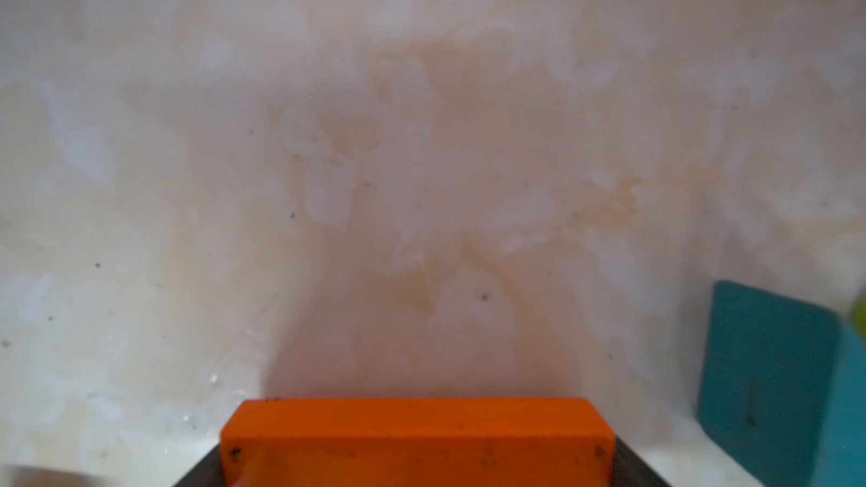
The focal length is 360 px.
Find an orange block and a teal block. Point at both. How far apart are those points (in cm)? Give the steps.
Orange block: pixel (342, 472), depth: about 8.1 cm
Teal block: pixel (804, 408), depth: about 7.6 cm
Offset across the image: about 9.9 cm
Depth offset = 8.1 - 7.6 = 0.5 cm
Distance = sqrt(offset across the image^2 + depth offset^2) = sqrt(9.9^2 + 0.5^2) = 9.9 cm
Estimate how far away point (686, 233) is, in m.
0.097
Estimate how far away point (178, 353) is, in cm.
10.3
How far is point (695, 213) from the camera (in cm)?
9.6
